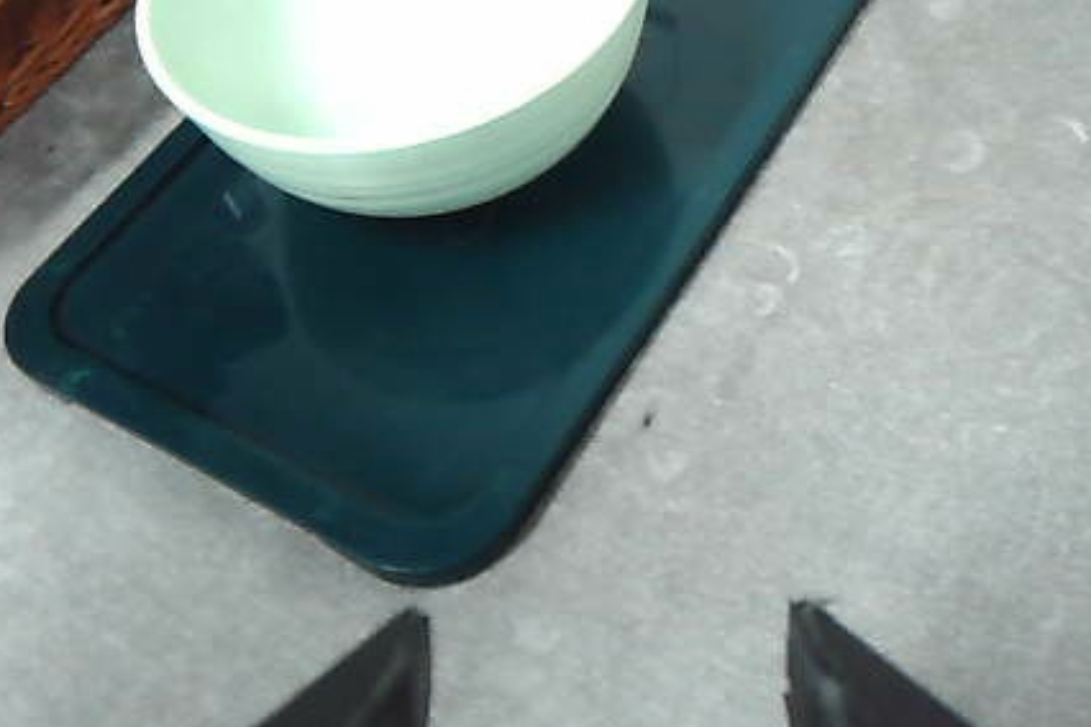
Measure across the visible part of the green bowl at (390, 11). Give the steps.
Physical size ≈ 12.8 cm
Edges: (137, 5), (644, 5)
Size in the image = 644 - 137 = 507 px
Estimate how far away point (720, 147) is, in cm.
32.0
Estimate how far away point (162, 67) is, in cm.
28.2
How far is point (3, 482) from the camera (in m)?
0.300
